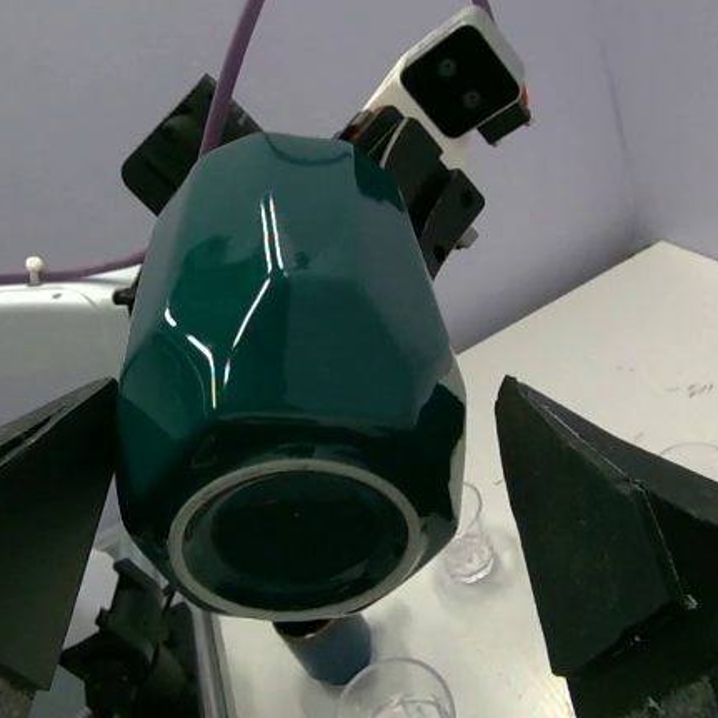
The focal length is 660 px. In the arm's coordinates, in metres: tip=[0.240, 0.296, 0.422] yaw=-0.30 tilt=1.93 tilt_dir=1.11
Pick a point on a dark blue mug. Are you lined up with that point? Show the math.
Dark blue mug: at (334, 650)
Going straight down, the gripper lands at: (306, 396)
Offset right in the picture: about -0.142 m, ignoring height (the point only appears right of the landing spot because of the viewpoint)
Offset up in the picture: about 0.205 m, ignoring height (the point only appears below the landing spot because of the viewpoint)
Picture right, in the arm's axes = (cos(yaw), sin(yaw)) = (cos(-0.30), sin(-0.30)) = (0.955, -0.296)
Picture up, in the arm's axes = (-sin(yaw), cos(yaw)) = (0.296, 0.955)
Move = offset right * picture right + offset up * picture up = -0.142 * (0.955, -0.296) + 0.205 * (0.296, 0.955) = (-0.075, 0.238) m
Goal = tip + move = (0.240, 0.296) + (-0.075, 0.238) = (0.165, 0.534) m
Distance to move = sqrt((-0.075)^2 + 0.238^2) = 0.250 m
Lined up (within 0.02 m)? 0.250 >= 0.02, so no
